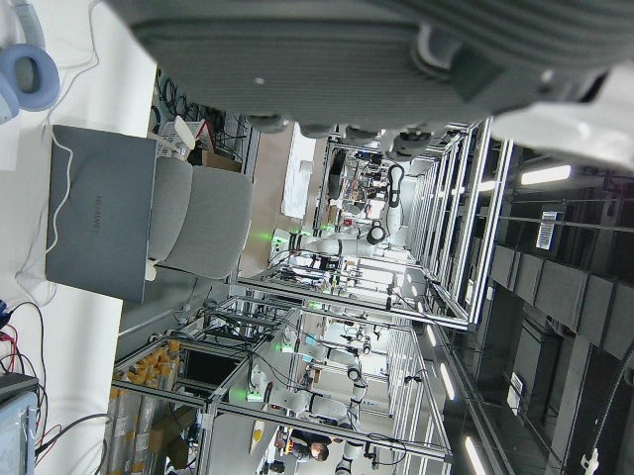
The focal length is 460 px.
### Assess if the spot at pixel 140,235 is at a larger distance from the camera than the spot at pixel 413,93. Answer in JSON.
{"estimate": true}

### what is distance of the spot at pixel 400,86 to the camera
Give it in mm. A rough figure will do. Answer in JSON.
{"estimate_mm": 101}

### Which object has the greater depth, the spot at pixel 2,366 or the spot at pixel 93,355? Answer in JSON.
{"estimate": "spot at pixel 93,355"}

